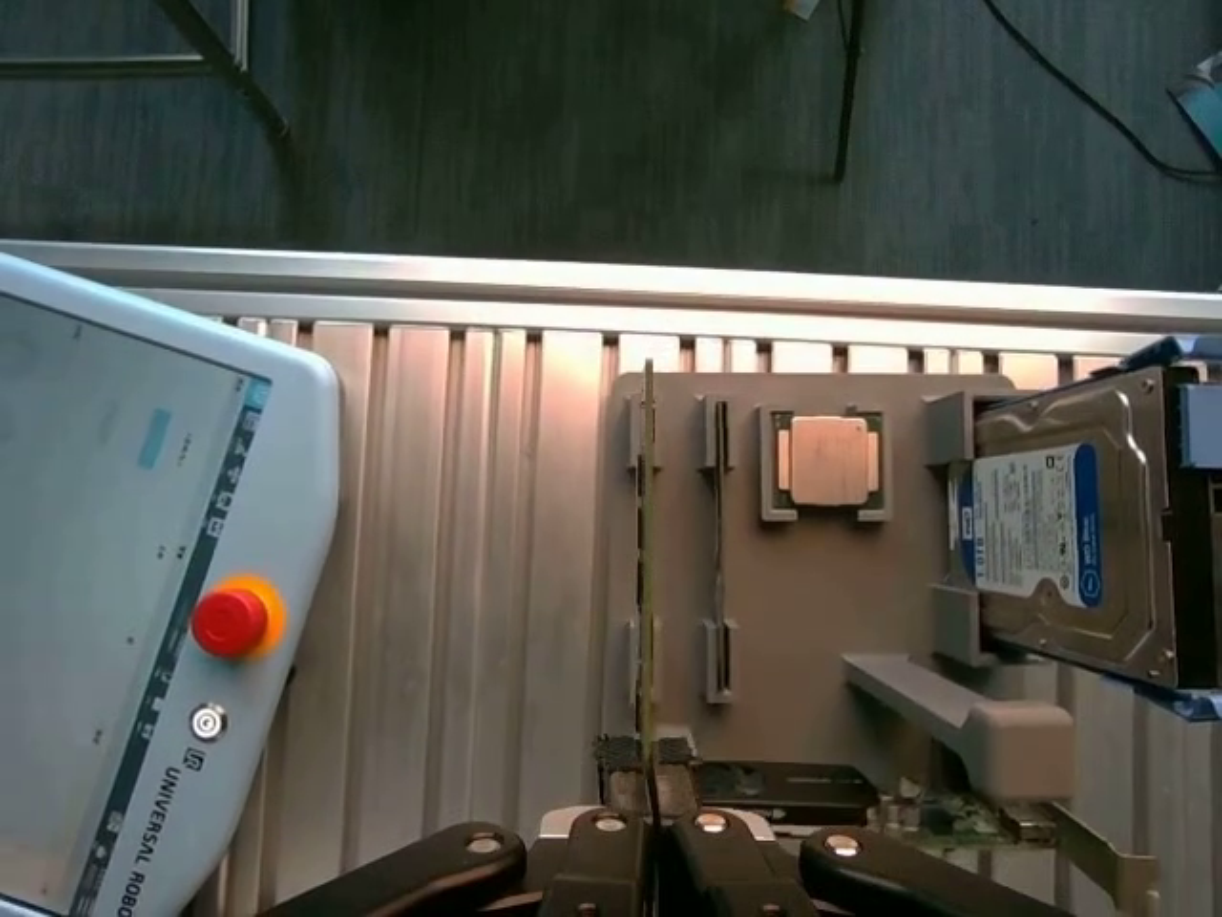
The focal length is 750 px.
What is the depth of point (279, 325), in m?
0.39
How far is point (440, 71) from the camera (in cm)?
126.3
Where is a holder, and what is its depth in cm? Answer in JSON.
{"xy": [821, 631], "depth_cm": 37.3}
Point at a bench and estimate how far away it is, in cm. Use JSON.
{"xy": [438, 574], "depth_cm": 38.2}
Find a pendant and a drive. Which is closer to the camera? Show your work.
Pendant: at (117, 574), depth ~ 34.8 cm
Drive: at (1058, 528), depth ~ 28.2 cm
Depths: 28.2 < 34.8
Closer: drive
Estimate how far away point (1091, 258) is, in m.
1.27
